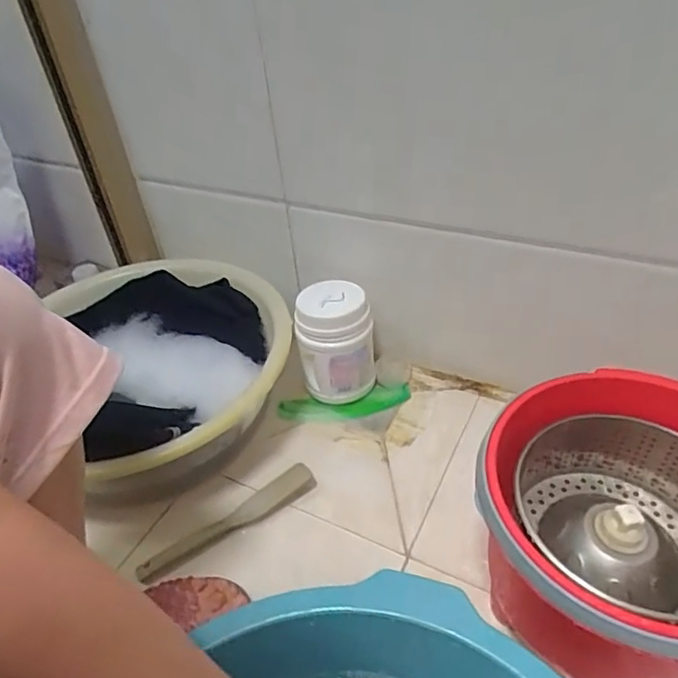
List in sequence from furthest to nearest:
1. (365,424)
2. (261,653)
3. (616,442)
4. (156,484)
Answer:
(365,424), (156,484), (616,442), (261,653)

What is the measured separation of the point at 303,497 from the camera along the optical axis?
69.3 centimetres

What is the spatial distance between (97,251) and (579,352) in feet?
2.836

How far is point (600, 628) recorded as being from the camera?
0.366 m

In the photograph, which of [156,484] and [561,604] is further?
[156,484]

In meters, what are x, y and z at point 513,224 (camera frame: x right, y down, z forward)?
(0.219, -0.144, 0.685)

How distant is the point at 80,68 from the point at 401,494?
0.756m

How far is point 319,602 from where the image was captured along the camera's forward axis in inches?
15.80

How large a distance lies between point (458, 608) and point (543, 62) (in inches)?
18.55

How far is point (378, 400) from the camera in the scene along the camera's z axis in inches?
32.59

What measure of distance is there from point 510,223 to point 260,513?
479 mm

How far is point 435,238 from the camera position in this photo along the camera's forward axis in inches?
28.14

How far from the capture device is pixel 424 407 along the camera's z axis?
2.602 feet

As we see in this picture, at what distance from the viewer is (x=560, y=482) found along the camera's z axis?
571 mm

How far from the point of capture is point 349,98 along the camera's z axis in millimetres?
602

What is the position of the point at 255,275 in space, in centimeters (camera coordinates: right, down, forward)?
(-13.1, -9.9, 85.2)

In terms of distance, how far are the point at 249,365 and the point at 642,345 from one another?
512 mm

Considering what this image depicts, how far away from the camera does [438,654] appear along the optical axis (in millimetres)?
392

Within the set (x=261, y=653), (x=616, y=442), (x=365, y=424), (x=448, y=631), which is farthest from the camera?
(x=365, y=424)

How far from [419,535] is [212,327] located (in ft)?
1.390

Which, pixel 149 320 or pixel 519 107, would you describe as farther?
pixel 149 320

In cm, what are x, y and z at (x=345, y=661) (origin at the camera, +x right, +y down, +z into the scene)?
(0.5, 25.7, 43.4)

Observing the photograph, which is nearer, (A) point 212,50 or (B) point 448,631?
(B) point 448,631
